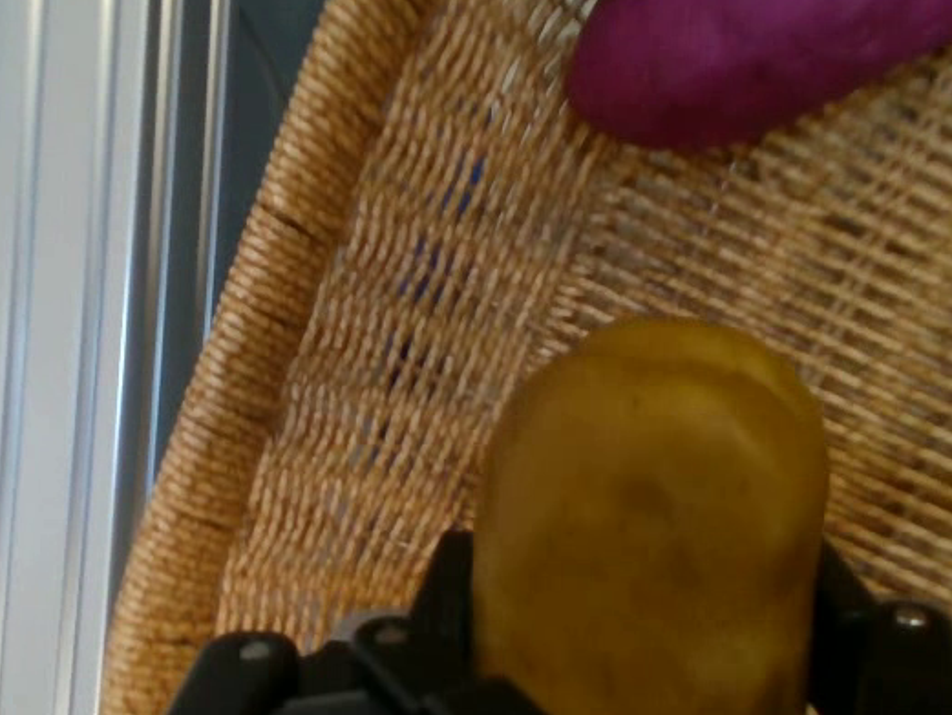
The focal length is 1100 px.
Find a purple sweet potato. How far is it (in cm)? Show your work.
Location: (709, 46)
Edges: (578, 47), (940, 47)
Apparent size = 940 − 578 = 362 px
Actual size ≈ 7.1 cm
Distance from the camera = focal length × actual size / apparent size = 1100 × 7.1 / 362 = 21.6 cm
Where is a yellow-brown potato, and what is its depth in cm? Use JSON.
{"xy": [656, 476], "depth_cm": 14.6}
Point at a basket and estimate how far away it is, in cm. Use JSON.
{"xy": [444, 229], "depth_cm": 25.6}
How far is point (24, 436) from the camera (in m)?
0.372
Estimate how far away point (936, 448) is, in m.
0.239
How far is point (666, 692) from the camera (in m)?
0.147
